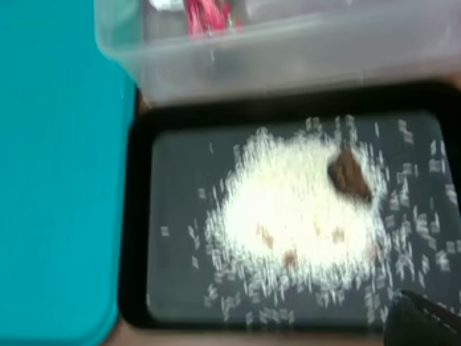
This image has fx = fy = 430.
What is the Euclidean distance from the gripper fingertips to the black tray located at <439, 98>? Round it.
Approx. 33 cm
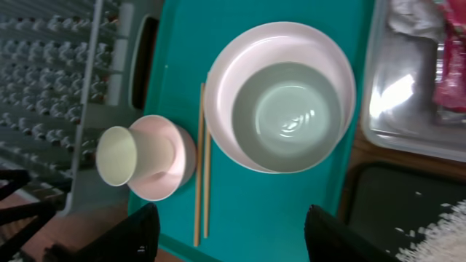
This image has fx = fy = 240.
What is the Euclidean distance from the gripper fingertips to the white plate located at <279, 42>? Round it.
Approx. 26 cm
